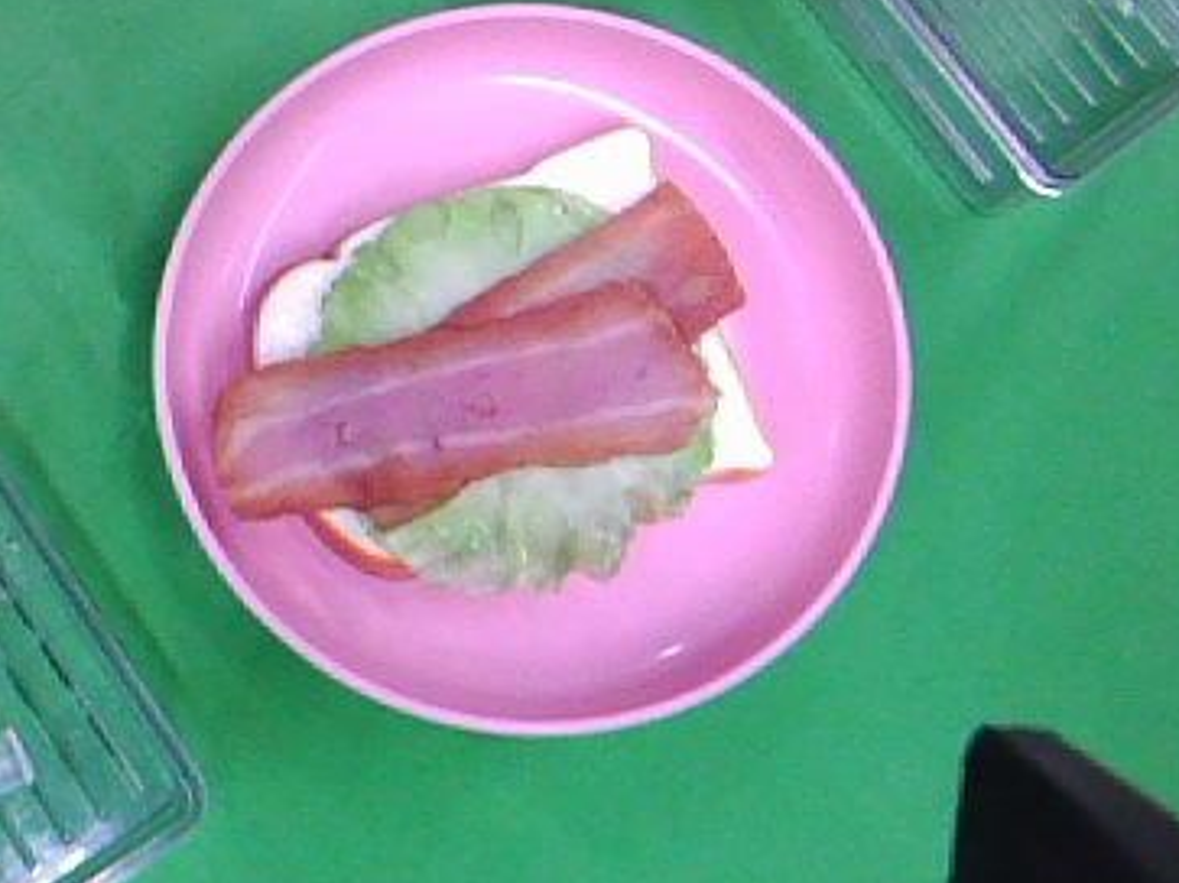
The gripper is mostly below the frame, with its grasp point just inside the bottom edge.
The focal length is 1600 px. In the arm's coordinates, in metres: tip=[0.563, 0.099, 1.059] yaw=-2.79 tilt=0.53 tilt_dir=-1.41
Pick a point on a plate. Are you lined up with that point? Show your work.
Plate: at (446, 102)
Where the gripper would land: (300, 722)
Offset right in the image ≈ 0.037 m
Offset up in the image ≈ 0.178 m
Image right, in the arm's axes = (cos(yaw), sin(yaw)) = (cos(-2.79), sin(-2.79)) = (-0.939, -0.344)
Image up, in the arm's axes = (-sin(yaw), cos(yaw)) = (0.344, -0.939)
Move = offset right · image right + offset up · image up = 0.037 · (-0.939, -0.344) + 0.178 · (0.344, -0.939) = (0.026, -0.180) m
Goal = tip + move = (0.563, 0.099) + (0.026, -0.180) = (0.589, -0.081) m
Length of the move = √(0.026² + (-0.180)²) = 0.182 m
Lined up (within 0.02 m)? 0.182 ≥ 0.02, so no
